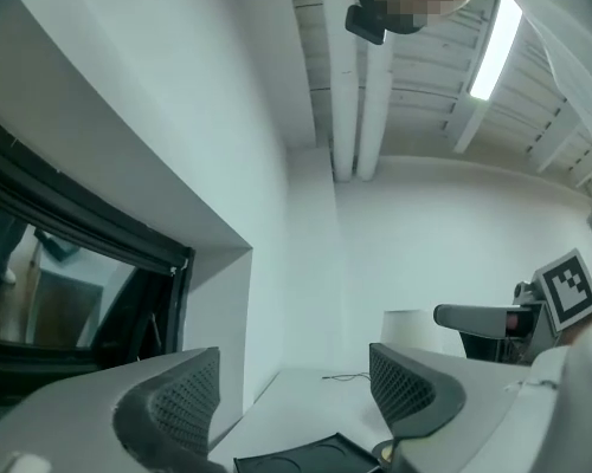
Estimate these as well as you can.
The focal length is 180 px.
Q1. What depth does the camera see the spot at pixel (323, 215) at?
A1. Around 1380 mm.

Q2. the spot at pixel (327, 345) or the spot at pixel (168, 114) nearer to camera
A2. That would be the spot at pixel (168, 114).

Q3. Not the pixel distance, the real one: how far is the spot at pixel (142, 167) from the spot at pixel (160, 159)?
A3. Just about 54 mm.

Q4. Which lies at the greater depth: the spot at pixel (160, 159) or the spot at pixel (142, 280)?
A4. It would be the spot at pixel (142, 280).

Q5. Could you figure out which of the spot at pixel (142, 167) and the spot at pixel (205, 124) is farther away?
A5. The spot at pixel (205, 124), by depth.

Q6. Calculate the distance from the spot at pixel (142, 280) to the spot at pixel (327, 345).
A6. About 1065 mm, straight-line.

